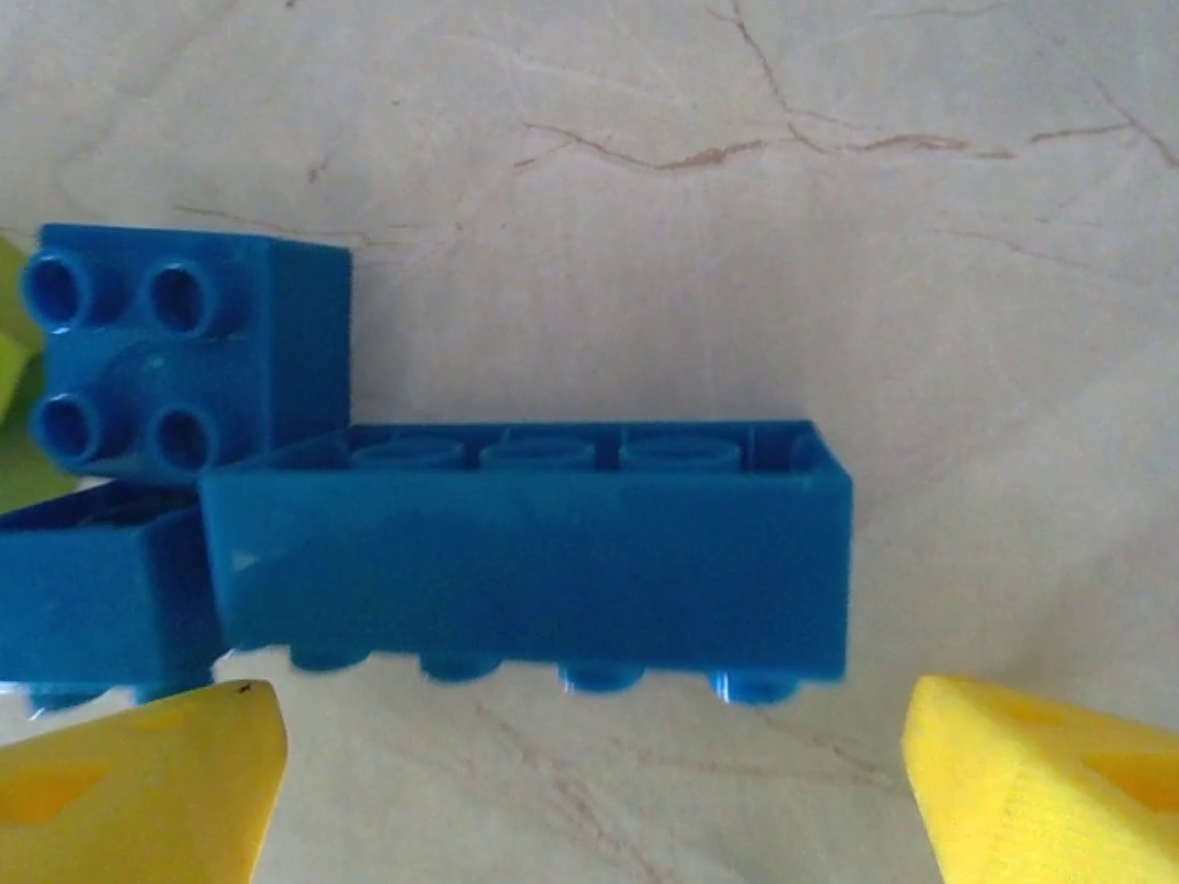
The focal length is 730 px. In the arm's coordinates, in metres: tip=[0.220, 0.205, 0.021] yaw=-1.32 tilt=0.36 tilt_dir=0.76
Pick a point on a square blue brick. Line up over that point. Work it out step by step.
Square blue brick: at (185, 369)
Where the gripper would land: (606, 677)
Offset right in the image ≈ -0.047 m
Offset up in the image ≈ 0.046 m
Image right, in the arm's axes = (cos(yaw), sin(yaw)) = (cos(-1.32), sin(-1.32)) = (0.248, -0.969)
Image up, in the arm's axes = (-sin(yaw), cos(yaw)) = (0.969, 0.248)
Move = offset right × image right + offset up × image up = -0.047 × (0.248, -0.969) + 0.046 × (0.969, 0.248) = (0.033, 0.057) m
Target = tip + move = (0.220, 0.205) + (0.033, 0.057) = (0.253, 0.262) m
Length of the move = √(0.033² + 0.057²) = 0.066 m
Lined up before the move (within 0.02 m)? 0.066 ≥ 0.02, so no
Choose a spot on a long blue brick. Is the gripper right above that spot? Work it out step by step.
Long blue brick: at (535, 544)
Where the gripper would land: (606, 677)
Offset right in the image ≈ -0.002 m
Offset up in the image ≈ 0.029 m
Image right, in the arm's axes = (cos(yaw), sin(yaw)) = (cos(-1.32), sin(-1.32)) = (0.248, -0.969)
Image up, in the arm's axes = (-sin(yaw), cos(yaw)) = (0.969, 0.248)
Move = offset right × image right + offset up × image up = -0.002 × (0.248, -0.969) + 0.029 × (0.969, 0.248) = (0.028, 0.009) m
Target = tip + move = (0.220, 0.205) + (0.028, 0.009) = (0.248, 0.214) m
Length of the move = √(0.028² + 0.009²) = 0.029 m
Lined up (within 0.02 m)? 0.029 ≥ 0.02, so no
